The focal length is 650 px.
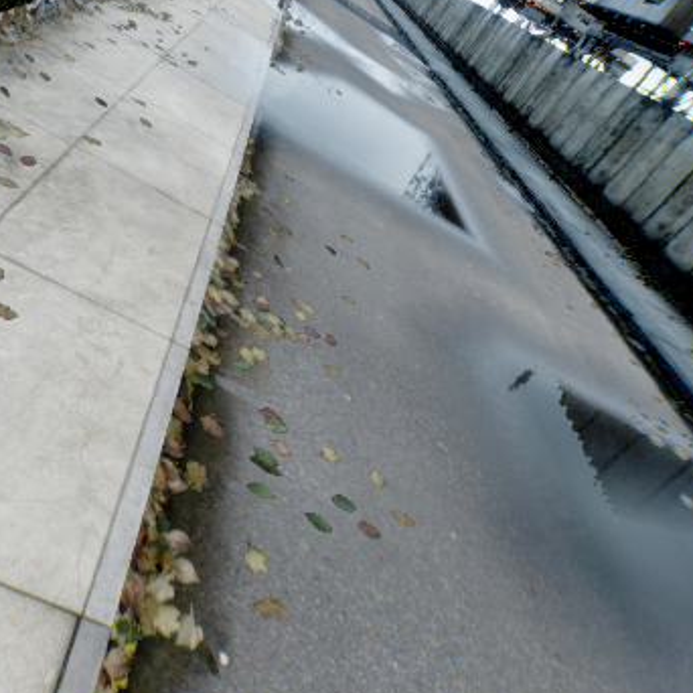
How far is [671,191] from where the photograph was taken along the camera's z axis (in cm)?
1710

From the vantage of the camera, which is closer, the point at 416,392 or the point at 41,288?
the point at 41,288

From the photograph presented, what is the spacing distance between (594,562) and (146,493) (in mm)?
3924

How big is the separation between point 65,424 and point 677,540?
5.98 m

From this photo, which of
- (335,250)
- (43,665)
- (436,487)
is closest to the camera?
(43,665)

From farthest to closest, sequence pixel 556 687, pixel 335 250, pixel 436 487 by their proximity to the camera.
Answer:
pixel 335 250 → pixel 436 487 → pixel 556 687

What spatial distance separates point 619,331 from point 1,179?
406 inches

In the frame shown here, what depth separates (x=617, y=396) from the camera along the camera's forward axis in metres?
9.10

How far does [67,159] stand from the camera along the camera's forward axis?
4.91 m

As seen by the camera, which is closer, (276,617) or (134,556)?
(134,556)

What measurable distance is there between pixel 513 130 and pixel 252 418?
24128 mm

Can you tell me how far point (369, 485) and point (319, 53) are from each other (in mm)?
14503

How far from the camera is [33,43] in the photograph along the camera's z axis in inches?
240

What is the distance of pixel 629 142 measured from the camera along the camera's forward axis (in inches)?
762

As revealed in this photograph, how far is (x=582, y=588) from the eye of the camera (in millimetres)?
5361

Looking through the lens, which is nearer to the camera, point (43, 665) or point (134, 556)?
point (43, 665)

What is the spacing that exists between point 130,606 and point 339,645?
1.15 m

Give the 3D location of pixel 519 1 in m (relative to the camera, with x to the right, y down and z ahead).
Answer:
(15.70, -31.45, 56.60)

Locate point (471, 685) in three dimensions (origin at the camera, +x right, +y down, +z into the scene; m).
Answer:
(0.64, 1.79, 4.00)

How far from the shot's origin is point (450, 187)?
42.3ft

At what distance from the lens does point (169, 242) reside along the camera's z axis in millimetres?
4942

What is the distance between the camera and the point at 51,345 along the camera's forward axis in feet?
11.4

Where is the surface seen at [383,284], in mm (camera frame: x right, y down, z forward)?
(393, -732, 7348)
